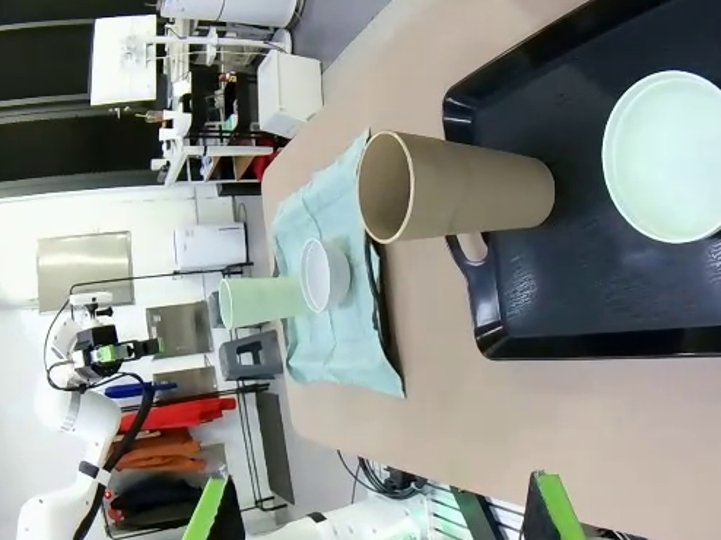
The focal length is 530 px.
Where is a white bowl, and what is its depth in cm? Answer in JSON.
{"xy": [677, 152], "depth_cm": 28.8}
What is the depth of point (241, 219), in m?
4.333
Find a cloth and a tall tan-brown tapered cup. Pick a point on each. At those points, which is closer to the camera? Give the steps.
Cloth: at (333, 346), depth ~ 87.9 cm
Tall tan-brown tapered cup: at (423, 189), depth ~ 36.0 cm
Comparison: 36.0 < 87.9
Answer: tall tan-brown tapered cup
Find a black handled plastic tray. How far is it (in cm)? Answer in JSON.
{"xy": [580, 285], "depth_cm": 43.6}
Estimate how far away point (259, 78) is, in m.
2.782
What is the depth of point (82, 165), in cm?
366.3
